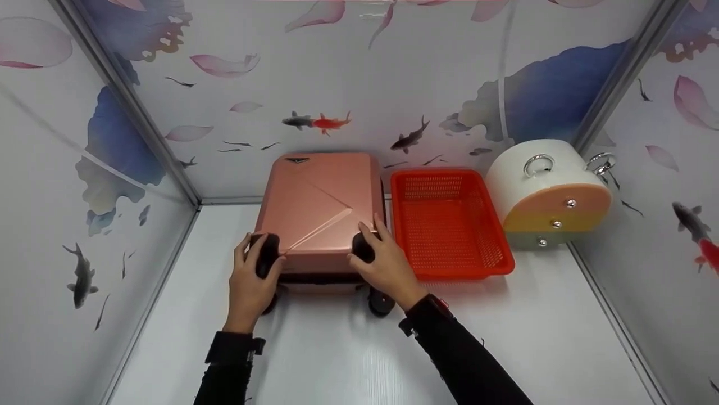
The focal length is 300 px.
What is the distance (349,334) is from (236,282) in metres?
0.289

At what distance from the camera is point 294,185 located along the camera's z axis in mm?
736

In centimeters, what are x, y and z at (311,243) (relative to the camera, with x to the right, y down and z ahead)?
(-9.2, 8.9, 63.9)

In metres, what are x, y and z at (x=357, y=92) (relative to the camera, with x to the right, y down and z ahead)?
(0.008, -0.286, 0.778)

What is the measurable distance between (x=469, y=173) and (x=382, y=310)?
49.3 centimetres

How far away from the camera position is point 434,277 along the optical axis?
0.704 meters

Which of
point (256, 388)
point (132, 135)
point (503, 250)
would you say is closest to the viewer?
point (256, 388)

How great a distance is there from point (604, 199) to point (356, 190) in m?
0.564

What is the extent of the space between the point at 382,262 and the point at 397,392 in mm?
283

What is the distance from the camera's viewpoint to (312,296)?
756 mm

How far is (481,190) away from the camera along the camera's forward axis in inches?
33.96

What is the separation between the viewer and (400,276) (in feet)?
1.820

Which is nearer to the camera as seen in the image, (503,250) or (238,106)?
(503,250)

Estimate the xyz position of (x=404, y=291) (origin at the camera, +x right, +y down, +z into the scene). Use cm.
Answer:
(9.0, 16.0, 53.6)

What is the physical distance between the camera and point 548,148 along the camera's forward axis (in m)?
0.724

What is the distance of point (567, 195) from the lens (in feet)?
2.175

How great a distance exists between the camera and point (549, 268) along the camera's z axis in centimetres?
79.2

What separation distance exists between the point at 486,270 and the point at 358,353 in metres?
0.346

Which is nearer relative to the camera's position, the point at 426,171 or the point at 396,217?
the point at 396,217

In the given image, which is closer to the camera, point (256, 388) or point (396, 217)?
point (256, 388)

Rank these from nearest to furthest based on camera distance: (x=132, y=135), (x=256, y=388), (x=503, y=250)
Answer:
(x=256, y=388), (x=503, y=250), (x=132, y=135)

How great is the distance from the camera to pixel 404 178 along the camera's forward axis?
932 millimetres

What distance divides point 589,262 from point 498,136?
1.449ft
